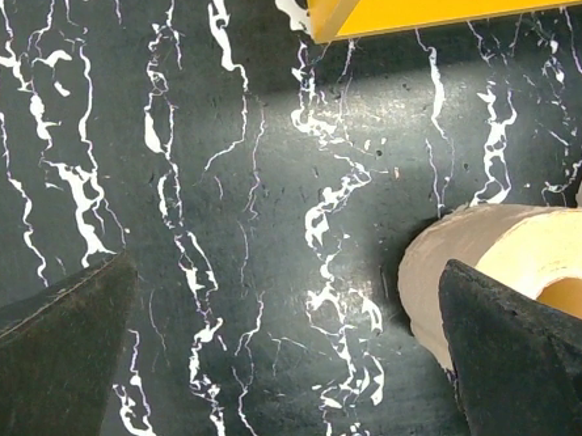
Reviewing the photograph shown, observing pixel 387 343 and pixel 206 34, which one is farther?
pixel 387 343

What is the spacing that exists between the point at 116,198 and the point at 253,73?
0.123m

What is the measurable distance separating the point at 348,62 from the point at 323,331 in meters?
0.187

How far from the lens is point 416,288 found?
328 millimetres

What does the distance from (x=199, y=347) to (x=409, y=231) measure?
166mm

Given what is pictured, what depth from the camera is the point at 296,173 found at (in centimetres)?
35.0

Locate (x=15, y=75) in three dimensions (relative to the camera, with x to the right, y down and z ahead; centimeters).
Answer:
(-17.8, -9.2, 32.6)

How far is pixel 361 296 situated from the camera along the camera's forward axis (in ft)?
1.188

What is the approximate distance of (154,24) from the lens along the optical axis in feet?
1.092

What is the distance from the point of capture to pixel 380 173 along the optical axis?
0.357m

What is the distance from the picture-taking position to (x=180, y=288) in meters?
0.348

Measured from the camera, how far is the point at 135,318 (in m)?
0.347

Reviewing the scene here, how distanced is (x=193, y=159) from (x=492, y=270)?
198 mm

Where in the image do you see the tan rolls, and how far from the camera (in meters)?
[523,275], 0.260 meters

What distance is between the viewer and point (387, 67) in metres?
0.351

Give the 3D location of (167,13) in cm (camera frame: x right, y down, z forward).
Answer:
(-8.1, -13.4, 33.3)

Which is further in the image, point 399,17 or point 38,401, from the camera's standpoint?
point 399,17

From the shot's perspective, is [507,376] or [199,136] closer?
[507,376]
